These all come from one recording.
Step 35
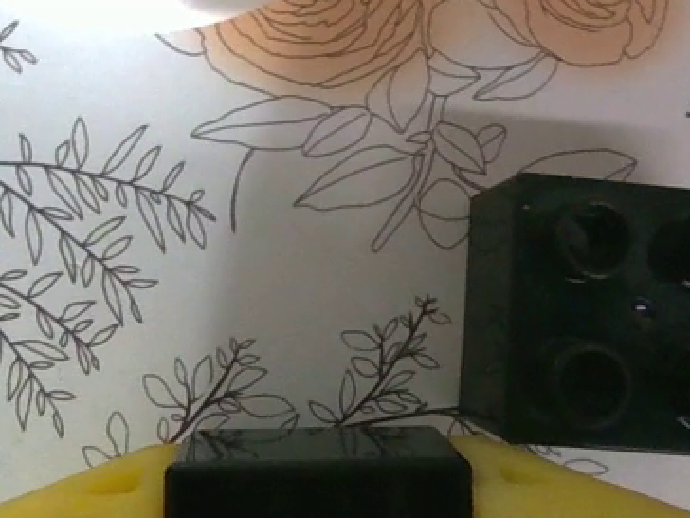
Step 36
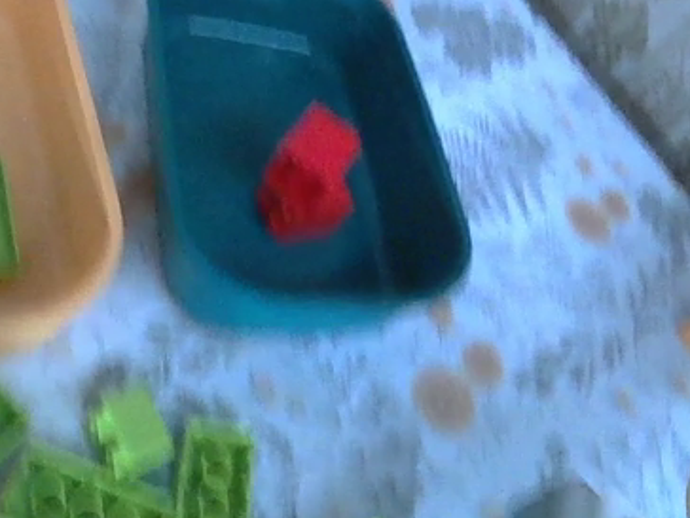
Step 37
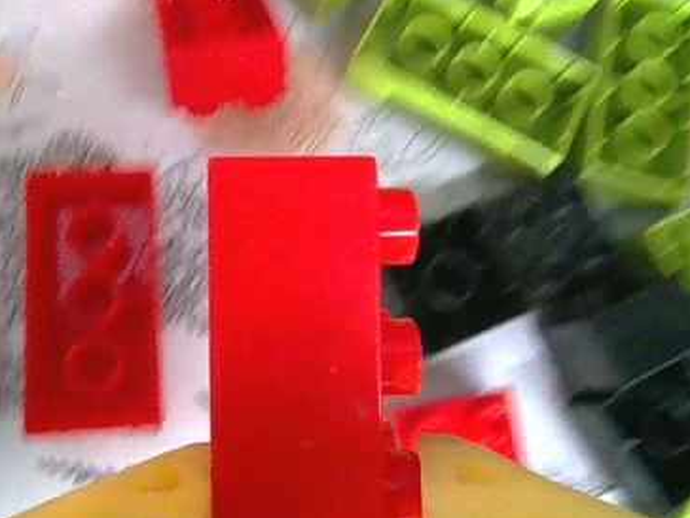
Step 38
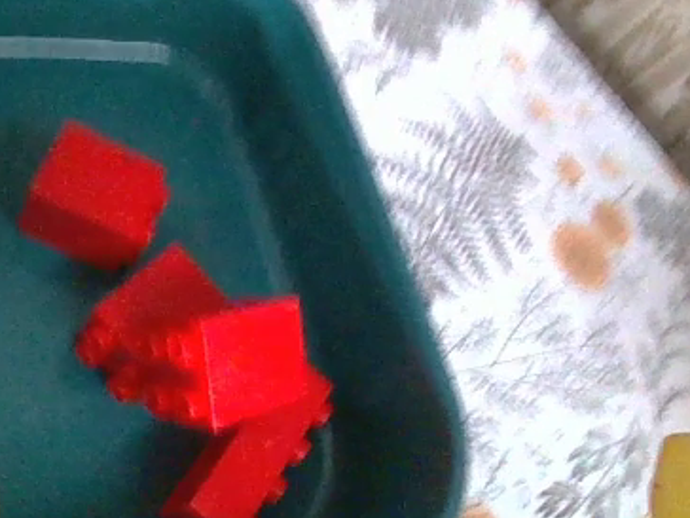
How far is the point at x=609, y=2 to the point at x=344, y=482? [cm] 41.4
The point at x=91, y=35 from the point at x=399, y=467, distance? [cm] 21.0
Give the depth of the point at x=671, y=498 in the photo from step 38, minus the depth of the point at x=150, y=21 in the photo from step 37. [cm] -11.9
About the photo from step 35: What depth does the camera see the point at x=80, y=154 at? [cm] 10.0
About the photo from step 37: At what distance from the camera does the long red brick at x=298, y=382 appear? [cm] 7.8
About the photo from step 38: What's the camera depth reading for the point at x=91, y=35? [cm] 29.9
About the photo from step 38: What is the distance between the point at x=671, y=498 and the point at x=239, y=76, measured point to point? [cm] 26.6
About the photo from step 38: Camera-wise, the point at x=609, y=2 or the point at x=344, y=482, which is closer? point at x=344, y=482
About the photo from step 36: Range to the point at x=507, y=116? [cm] 58.4
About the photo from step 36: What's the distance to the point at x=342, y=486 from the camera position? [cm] 37.1
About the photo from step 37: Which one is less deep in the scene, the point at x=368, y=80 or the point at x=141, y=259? point at x=141, y=259
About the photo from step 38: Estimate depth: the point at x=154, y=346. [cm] 22.3
